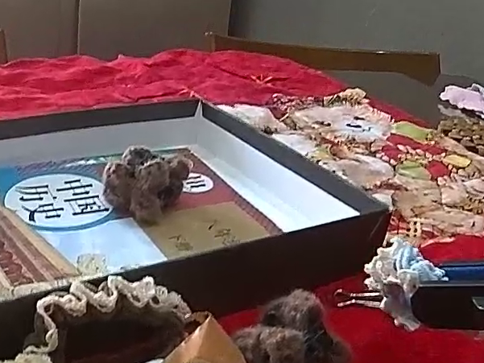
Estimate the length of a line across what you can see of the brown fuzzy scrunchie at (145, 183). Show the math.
Real size ~ 5.2 cm
Edge pixels: (108, 162), (181, 195)
Apparent size = sqrt((181 - 108)**2 + (195 - 162)**2) = 80 px
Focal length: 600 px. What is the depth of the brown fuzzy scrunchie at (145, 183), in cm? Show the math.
Distance from the camera = focal length * real size / apparent size = 600 * 5.2 / 80 = 39.0 cm
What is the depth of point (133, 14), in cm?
151.8
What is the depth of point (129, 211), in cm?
37.9
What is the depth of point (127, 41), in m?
1.552
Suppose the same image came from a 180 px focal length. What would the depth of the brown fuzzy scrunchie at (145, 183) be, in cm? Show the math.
Distance from the camera = focal length * real size / apparent size = 180 * 5.2 / 80 = 11.7 cm
